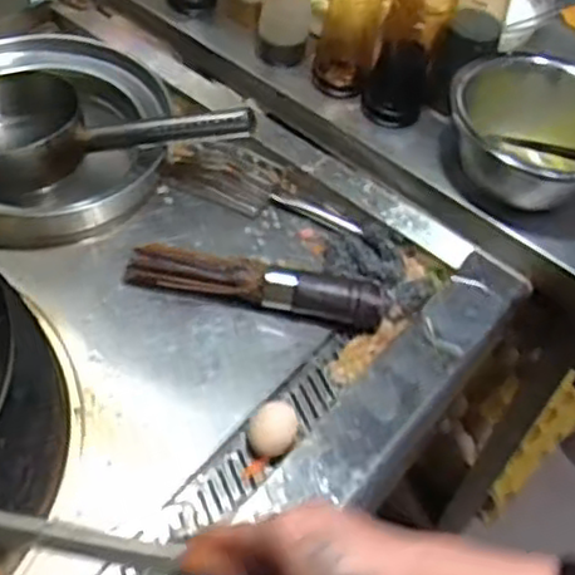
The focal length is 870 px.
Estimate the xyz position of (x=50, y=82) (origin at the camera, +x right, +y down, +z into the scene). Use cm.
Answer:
(-27.9, -24.2, 99.5)

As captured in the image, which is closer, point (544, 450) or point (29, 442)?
point (29, 442)

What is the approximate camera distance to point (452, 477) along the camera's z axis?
1.355 metres

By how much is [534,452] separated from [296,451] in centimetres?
67.1

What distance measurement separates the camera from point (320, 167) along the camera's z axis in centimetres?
102.1

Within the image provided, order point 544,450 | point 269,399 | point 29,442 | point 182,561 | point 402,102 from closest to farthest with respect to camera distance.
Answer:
point 182,561 → point 29,442 → point 269,399 → point 402,102 → point 544,450

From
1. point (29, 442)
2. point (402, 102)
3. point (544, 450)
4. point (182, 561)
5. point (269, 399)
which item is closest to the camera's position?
point (182, 561)

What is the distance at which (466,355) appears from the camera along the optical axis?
0.869 meters

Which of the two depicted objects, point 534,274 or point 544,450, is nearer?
point 534,274

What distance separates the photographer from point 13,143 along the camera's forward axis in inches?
41.10

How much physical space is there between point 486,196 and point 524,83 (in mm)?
125

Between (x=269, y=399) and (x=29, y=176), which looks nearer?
(x=269, y=399)

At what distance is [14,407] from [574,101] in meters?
0.634

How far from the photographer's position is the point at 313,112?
1017mm

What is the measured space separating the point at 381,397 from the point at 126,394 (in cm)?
24.9

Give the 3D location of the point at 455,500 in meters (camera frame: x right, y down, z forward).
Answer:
(0.246, 0.313, 1.334)

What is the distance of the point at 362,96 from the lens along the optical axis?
3.300 feet

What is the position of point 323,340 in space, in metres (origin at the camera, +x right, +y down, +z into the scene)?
(0.037, 0.055, 0.924)

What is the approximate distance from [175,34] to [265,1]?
156mm

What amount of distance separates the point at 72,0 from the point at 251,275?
1.717 ft

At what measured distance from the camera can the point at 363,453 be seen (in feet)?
2.640

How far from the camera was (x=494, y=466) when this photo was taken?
123.1 cm

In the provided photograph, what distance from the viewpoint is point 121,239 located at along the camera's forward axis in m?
0.947
